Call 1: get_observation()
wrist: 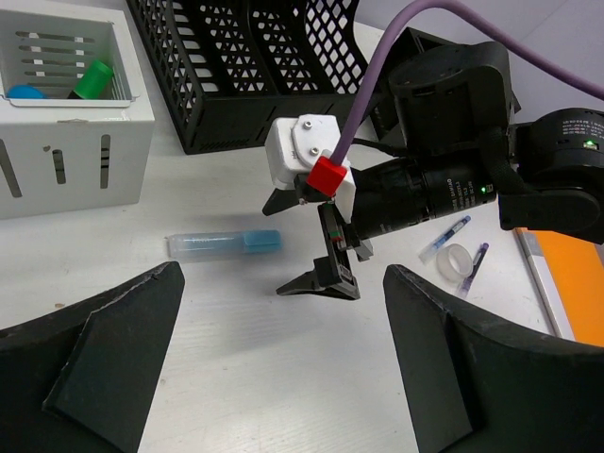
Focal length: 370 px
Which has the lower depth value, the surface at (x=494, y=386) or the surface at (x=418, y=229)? The surface at (x=494, y=386)
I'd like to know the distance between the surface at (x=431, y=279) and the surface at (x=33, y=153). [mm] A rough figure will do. 455 millimetres
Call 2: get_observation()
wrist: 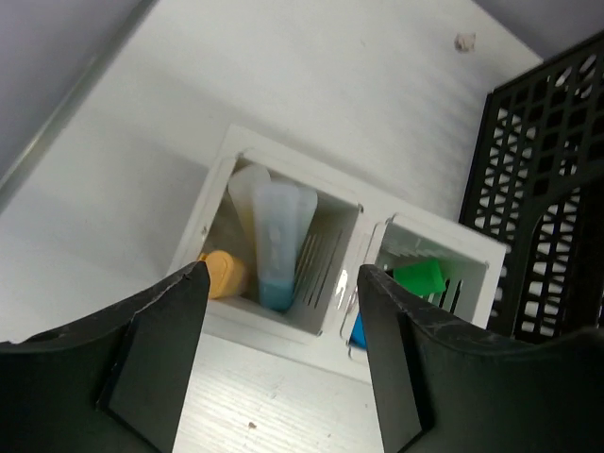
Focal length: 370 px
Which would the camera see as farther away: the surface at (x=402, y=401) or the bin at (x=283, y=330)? The bin at (x=283, y=330)
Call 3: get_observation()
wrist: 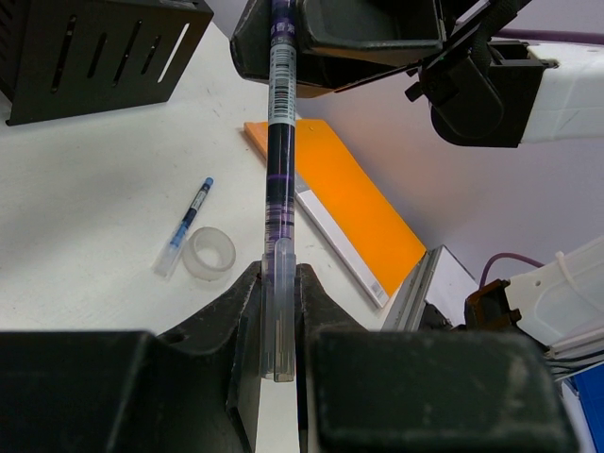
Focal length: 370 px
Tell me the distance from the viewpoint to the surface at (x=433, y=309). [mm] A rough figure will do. 567 millimetres
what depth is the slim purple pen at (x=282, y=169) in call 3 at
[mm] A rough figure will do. 123 millimetres
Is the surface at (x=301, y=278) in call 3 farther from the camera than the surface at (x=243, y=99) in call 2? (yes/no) No
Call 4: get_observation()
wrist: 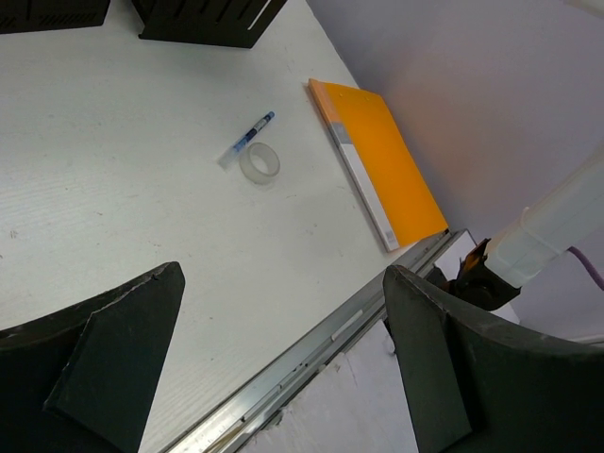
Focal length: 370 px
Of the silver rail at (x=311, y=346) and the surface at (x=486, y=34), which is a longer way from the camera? The surface at (x=486, y=34)
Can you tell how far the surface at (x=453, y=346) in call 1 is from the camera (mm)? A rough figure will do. 83 millimetres
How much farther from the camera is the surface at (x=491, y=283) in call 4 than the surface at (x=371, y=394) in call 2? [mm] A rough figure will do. 126 millimetres
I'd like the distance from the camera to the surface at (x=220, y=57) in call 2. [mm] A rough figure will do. 329 millimetres
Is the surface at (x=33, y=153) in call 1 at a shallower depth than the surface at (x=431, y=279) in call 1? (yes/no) Yes
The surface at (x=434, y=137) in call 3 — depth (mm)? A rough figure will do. 651 millimetres
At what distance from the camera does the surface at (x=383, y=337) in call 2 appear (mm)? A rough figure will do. 105 millimetres
